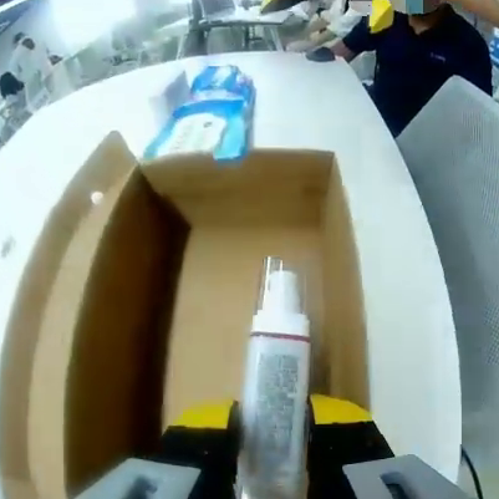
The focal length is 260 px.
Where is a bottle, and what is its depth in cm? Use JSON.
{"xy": [275, 383], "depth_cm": 10.2}
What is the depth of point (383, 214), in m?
0.261
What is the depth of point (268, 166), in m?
0.180
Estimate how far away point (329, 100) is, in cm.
38.1
